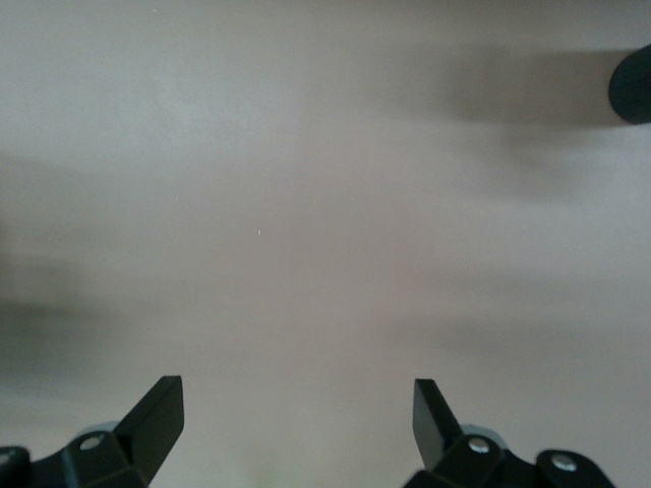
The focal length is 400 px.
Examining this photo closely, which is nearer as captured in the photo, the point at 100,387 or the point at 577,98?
the point at 577,98

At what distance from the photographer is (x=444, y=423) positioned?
0.12 m

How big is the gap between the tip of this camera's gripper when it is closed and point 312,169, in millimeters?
430

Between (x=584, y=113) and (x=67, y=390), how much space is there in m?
0.89

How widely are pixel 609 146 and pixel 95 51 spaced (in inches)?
28.52

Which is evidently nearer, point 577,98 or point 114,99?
point 577,98

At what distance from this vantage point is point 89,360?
0.63 meters

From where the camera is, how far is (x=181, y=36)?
1.762 feet

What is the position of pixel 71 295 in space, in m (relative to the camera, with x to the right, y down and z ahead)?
(-0.404, 0.079, 0.615)

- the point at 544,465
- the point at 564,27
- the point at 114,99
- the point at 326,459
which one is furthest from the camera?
the point at 326,459

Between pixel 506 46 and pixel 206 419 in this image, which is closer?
pixel 506 46

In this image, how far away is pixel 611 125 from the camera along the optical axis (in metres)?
0.53

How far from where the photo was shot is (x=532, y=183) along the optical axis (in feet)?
1.79

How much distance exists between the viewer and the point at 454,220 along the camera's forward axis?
1.839 feet

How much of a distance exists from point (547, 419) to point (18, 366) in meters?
0.85

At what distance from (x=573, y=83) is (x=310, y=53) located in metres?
0.35

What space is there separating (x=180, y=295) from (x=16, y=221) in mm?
276

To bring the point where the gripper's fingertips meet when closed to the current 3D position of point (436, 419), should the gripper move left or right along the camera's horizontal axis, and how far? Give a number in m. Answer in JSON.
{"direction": "right", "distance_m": 0.044}

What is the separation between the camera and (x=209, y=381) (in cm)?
62.8

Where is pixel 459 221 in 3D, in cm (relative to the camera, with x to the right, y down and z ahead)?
(18.7, -3.5, 56.0)

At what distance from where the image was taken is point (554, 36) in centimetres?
51.0

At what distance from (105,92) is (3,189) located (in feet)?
0.73

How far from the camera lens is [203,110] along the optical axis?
0.55 metres

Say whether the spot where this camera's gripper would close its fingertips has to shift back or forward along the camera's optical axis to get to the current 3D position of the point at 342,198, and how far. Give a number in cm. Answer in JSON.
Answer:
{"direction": "forward", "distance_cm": 40.0}

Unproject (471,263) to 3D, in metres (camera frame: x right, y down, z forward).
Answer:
(0.208, 0.026, 0.570)

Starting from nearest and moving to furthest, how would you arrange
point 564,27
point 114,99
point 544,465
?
point 544,465, point 564,27, point 114,99

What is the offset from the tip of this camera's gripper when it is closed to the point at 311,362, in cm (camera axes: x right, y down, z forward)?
(-1.5, 12.2, 44.8)
